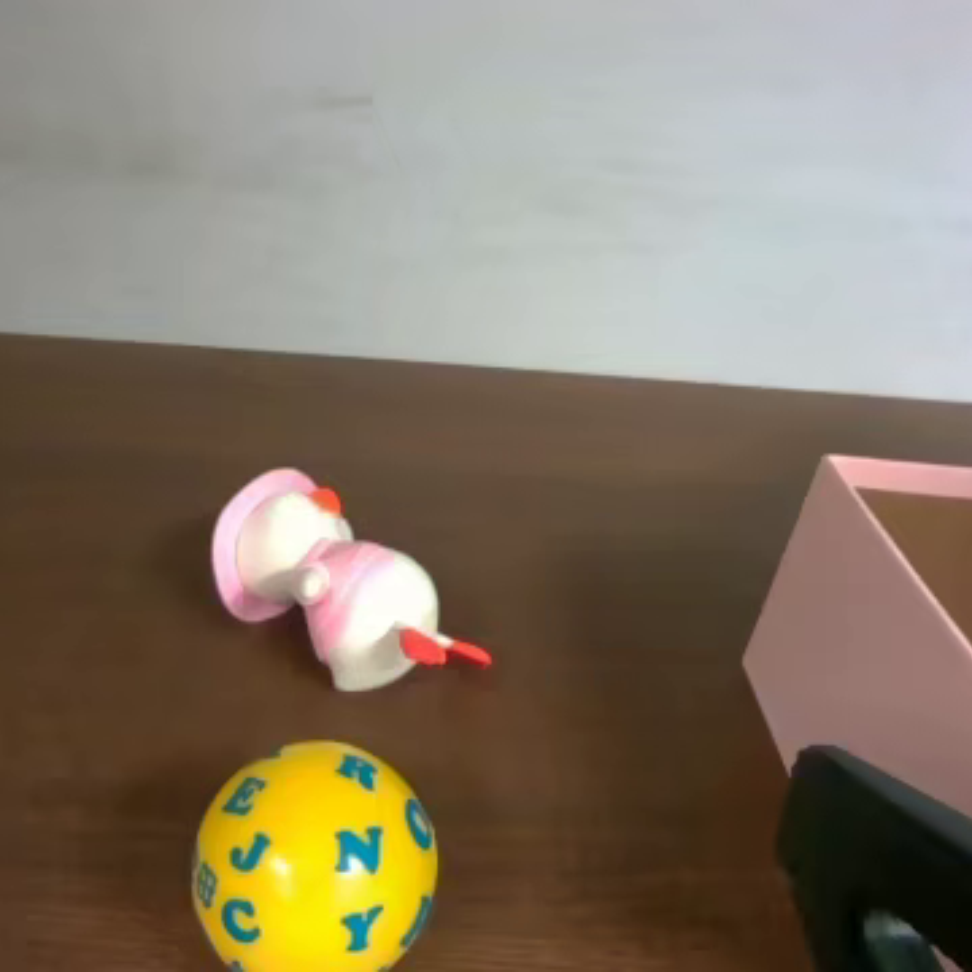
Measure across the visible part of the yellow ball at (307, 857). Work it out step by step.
True size ~ 6.5 cm
Endpoints: (195, 857), (436, 857)
Size in the image = 436 - 195 = 241 px
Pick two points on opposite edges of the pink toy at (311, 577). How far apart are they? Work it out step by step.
True size ~ 10.0 cm
Endpoints: (228, 507), (414, 663)
Size in the image = sqrt((414 - 228)**2 + (663 - 507)**2) = 243 px
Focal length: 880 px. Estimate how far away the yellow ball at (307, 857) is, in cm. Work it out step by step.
Depth = focal length * true size / size in the image = 880 * 6.5 / 241 = 23.7 cm
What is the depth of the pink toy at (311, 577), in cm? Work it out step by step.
Depth = focal length * true size / size in the image = 880 * 10.0 / 243 = 36.2 cm
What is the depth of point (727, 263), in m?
0.58
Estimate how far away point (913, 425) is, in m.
0.59
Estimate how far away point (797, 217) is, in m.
0.57
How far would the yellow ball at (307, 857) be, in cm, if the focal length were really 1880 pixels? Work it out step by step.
Depth = focal length * true size / size in the image = 1880 * 6.5 / 241 = 50.7 cm
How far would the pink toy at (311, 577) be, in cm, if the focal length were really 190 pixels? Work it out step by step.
Depth = focal length * true size / size in the image = 190 * 10.0 / 243 = 7.8 cm
